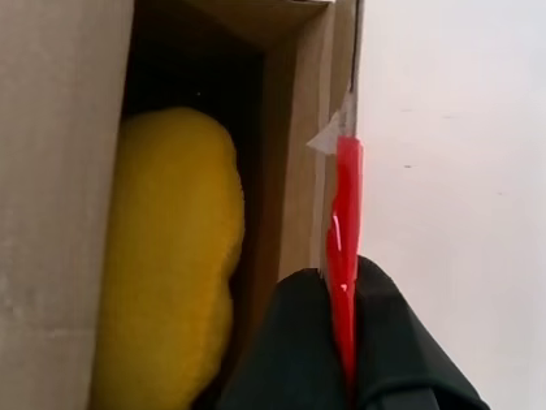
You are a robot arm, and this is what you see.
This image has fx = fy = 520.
Q1. Find the depth of the point at [29, 392]. Roughly is fine. Write numbers in words.
A1. seventy-one millimetres

Q2. Kindly provide the distance between the point at [44, 326] and the point at [541, 339]. Roughly is fine. Write numbers in words.
A2. two hundred eleven millimetres

Q3. What's the depth to the point at [4, 164]? Roughly is fine. Write numbers in words.
A3. seventy-five millimetres

Q4. From the point at [29, 392], how far is the point at [4, 164]? Roughly is fine. Write numbers in words.
A4. thirty-two millimetres

Q5. camera to the point at [173, 374] longer than camera to the point at [5, 0]? Write 1 for yes and 0 for no.
A5. 1

Q6. At what distance from the camera does the point at [17, 342] appear? Roughly is fine. Write numbers in words.
A6. seventy-one millimetres

Q7. From where this photo was taken, how far away is the point at [541, 339]? Roughly is fine. Write numbers in words.
A7. two hundred sixteen millimetres

